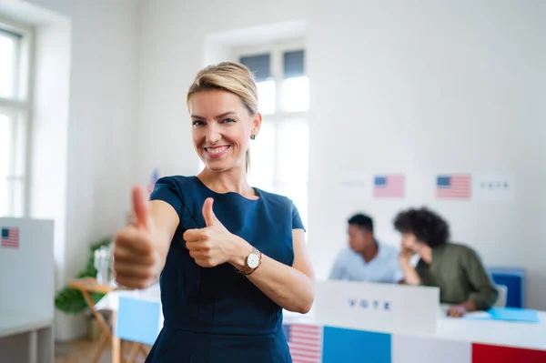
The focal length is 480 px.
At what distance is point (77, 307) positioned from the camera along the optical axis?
16.8ft

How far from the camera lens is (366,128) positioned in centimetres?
511

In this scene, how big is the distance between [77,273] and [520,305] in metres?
4.62

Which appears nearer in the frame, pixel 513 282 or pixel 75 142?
pixel 513 282

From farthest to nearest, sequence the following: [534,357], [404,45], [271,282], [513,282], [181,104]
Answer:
1. [181,104]
2. [404,45]
3. [513,282]
4. [534,357]
5. [271,282]

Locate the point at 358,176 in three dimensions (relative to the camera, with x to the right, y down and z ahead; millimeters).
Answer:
(914, -49, 5105)

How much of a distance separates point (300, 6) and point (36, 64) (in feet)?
10.3

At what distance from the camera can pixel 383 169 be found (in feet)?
16.3

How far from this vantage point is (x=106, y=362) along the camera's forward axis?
14.7 feet

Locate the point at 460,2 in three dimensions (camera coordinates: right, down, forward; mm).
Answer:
(1864, -1779, 4715)

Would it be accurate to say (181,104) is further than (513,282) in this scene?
Yes

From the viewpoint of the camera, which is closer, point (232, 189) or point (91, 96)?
point (232, 189)

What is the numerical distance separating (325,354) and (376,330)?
0.30m

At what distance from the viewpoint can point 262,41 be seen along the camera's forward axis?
6.19 metres

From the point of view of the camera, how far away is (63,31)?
541 centimetres

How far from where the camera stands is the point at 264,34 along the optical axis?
595 cm

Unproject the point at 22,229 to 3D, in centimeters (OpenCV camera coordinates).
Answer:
(-136, 26, 258)

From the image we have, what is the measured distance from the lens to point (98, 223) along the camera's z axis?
5855mm

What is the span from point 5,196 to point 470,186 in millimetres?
4918

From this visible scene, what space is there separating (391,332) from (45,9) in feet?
15.9

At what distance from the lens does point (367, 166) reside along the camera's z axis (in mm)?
5070

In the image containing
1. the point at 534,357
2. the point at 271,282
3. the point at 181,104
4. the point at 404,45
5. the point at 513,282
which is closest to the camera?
the point at 271,282

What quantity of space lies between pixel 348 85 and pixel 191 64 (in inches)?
85.4
